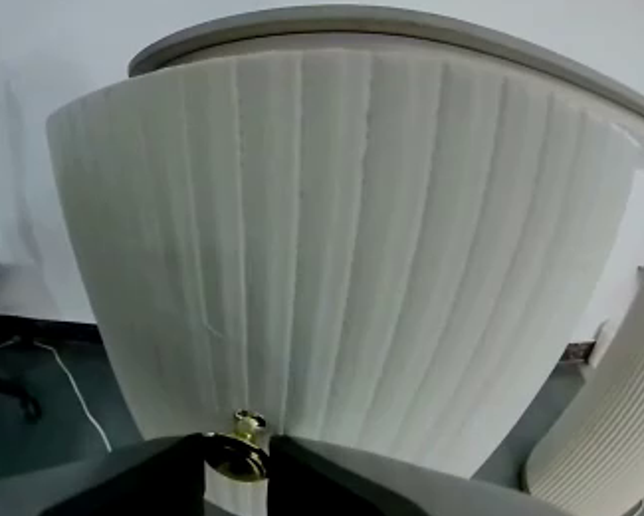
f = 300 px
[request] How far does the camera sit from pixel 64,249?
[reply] ~0.687 metres.
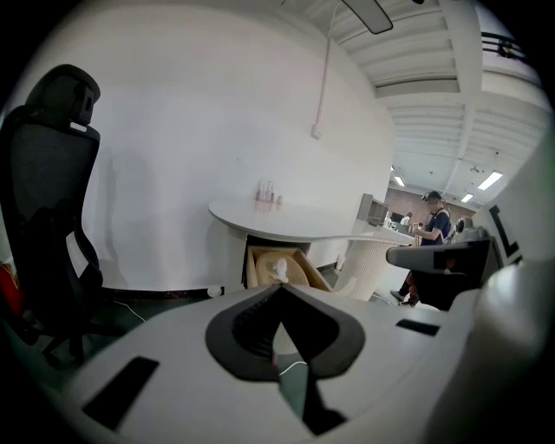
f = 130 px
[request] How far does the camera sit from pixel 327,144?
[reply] ~0.912 metres.
